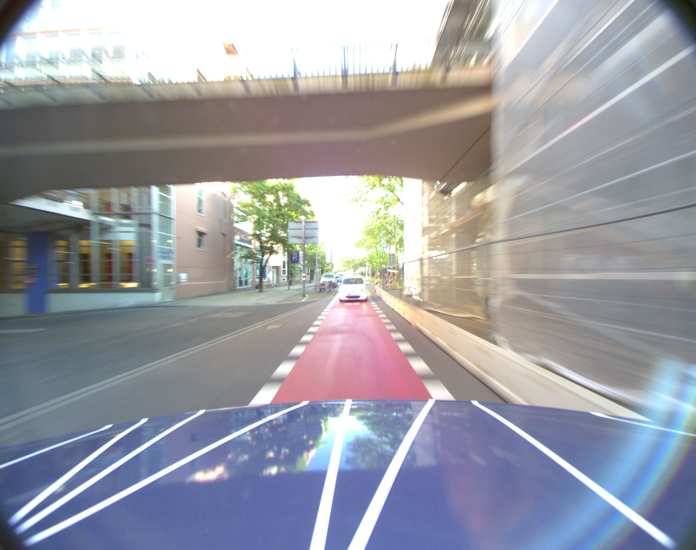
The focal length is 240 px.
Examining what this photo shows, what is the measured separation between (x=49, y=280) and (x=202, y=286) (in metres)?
7.41

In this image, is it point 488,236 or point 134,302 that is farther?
point 134,302

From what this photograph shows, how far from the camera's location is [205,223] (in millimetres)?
18258

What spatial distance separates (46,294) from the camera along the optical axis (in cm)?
1369

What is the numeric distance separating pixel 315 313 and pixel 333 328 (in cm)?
333

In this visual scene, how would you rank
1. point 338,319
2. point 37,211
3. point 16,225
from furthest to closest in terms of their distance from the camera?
1. point 16,225
2. point 37,211
3. point 338,319

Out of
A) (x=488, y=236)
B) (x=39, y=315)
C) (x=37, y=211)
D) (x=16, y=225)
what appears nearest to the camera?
(x=488, y=236)

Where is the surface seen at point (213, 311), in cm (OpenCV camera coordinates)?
(-669, 166, 1207)

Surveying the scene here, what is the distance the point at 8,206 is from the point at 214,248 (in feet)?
33.8

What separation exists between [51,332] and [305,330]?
27.3 ft

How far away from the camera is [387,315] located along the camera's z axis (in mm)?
9698

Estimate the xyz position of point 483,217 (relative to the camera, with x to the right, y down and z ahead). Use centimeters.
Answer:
(402, -182, 735)

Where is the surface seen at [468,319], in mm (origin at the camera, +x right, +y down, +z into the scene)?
(3993, 1398, 8157)

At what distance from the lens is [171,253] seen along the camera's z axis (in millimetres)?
14869

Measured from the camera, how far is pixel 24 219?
1151 centimetres

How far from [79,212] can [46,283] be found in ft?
15.7

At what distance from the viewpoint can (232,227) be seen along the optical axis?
73.0 ft

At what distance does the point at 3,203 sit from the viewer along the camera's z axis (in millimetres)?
9166

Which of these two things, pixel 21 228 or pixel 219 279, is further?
pixel 219 279

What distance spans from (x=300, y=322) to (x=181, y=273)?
37.4 ft

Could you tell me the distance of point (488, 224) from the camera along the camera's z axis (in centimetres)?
712

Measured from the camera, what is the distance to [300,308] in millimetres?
12288

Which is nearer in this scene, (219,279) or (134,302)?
(134,302)
